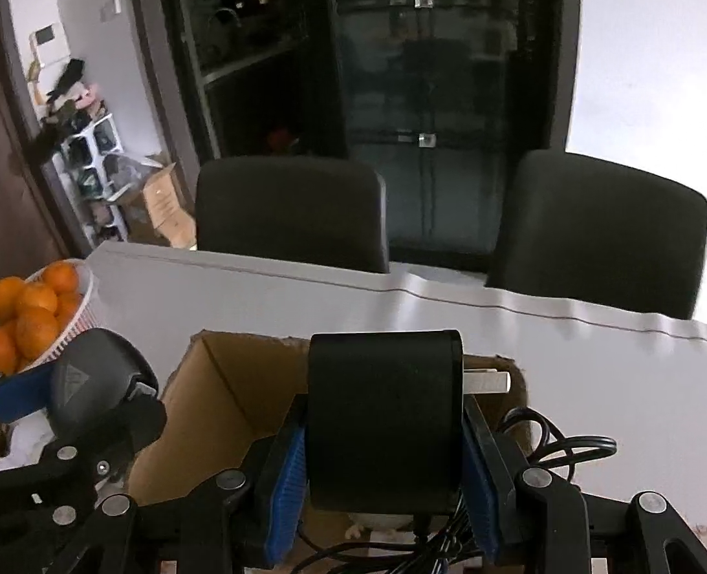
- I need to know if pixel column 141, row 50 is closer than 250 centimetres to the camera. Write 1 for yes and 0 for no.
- 1
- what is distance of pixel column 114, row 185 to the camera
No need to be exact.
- 155 centimetres from the camera.
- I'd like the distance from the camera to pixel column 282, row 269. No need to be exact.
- 58 centimetres or so.
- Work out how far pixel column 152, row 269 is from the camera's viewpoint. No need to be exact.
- I'd estimate 63 centimetres.
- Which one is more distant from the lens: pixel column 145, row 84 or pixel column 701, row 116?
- Pixel column 145, row 84.
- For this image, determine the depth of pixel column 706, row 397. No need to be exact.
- Pixel column 706, row 397 sits about 32 centimetres away.
